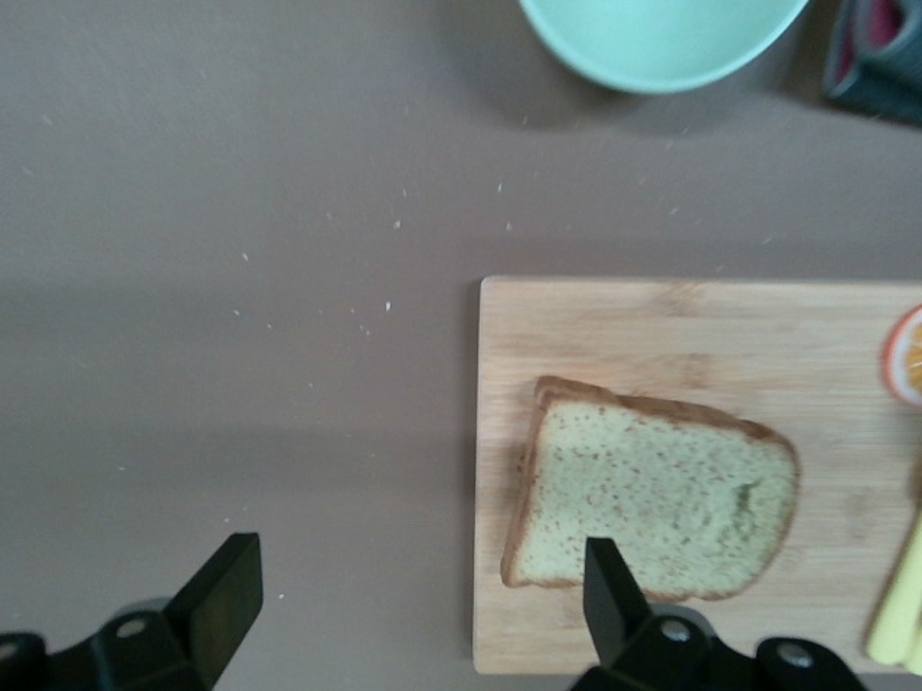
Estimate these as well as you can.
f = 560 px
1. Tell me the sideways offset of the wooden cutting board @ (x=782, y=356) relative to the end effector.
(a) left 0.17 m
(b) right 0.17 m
(b) right 0.17 m
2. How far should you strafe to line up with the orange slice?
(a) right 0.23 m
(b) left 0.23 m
(a) right 0.23 m
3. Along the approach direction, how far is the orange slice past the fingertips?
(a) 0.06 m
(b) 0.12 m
(b) 0.12 m
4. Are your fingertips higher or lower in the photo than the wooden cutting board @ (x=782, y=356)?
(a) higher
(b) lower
(b) lower
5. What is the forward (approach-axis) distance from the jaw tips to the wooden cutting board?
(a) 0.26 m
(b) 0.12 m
(b) 0.12 m
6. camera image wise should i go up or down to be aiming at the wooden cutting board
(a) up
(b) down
(a) up
